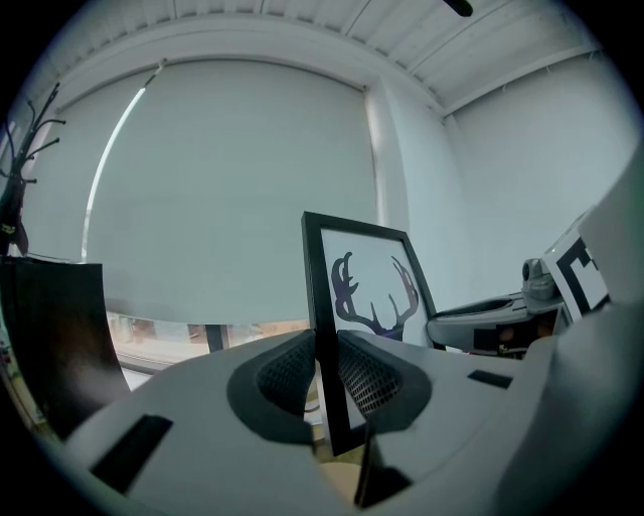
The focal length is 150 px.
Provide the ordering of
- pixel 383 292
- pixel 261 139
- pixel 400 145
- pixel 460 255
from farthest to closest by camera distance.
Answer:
pixel 460 255 → pixel 400 145 → pixel 261 139 → pixel 383 292

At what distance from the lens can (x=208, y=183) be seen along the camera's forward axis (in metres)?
0.540

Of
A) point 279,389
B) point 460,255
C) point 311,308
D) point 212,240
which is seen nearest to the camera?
point 279,389

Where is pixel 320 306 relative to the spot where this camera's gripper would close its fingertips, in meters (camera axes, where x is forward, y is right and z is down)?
(0.008, -0.010, -0.014)

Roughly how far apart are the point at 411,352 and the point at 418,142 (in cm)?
124.7

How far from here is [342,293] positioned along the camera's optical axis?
0.130 m

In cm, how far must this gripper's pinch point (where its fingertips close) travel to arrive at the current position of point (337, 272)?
4.8

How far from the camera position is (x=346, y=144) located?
830 millimetres

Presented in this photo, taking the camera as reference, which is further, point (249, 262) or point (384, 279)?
point (249, 262)

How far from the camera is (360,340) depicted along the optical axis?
9.0cm

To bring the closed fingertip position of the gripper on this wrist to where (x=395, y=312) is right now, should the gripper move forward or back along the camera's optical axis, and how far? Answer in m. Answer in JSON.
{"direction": "forward", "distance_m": 0.028}

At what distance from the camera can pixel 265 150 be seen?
63.8 centimetres

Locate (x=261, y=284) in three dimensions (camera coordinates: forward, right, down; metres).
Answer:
(0.627, -0.269, 0.120)

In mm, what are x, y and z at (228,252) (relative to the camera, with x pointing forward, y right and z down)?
(578, -395, -20)

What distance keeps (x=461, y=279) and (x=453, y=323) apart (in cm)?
119.0

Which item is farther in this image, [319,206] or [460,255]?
[460,255]

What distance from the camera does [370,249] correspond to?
0.513 ft

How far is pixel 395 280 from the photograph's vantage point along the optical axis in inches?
5.98

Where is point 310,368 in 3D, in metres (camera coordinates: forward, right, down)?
(0.096, -0.009, 0.081)

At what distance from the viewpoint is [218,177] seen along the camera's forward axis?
1.830 ft

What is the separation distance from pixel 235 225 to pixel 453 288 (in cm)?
135.5

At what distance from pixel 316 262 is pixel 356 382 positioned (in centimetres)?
9.6

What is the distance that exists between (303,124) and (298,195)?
1.561 feet

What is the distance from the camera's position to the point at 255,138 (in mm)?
617

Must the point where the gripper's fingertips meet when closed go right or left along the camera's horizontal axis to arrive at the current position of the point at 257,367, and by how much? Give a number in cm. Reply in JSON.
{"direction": "left", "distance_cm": 3.8}

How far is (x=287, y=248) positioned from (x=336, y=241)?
55.9 centimetres

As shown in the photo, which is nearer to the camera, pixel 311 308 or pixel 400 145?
pixel 311 308
